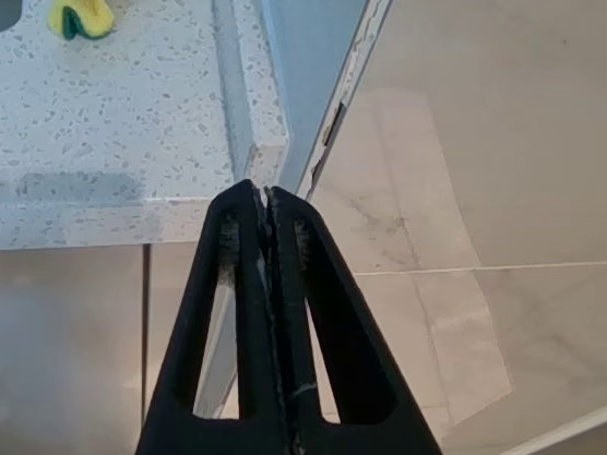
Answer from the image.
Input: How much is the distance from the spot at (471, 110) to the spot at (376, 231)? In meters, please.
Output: 0.080 meters
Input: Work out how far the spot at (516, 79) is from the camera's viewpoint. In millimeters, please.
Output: 234 millimeters
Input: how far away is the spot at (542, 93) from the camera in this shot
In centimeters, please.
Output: 24.1 centimeters
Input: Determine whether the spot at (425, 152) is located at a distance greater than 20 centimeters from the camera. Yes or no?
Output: Yes
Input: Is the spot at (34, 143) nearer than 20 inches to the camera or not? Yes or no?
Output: Yes
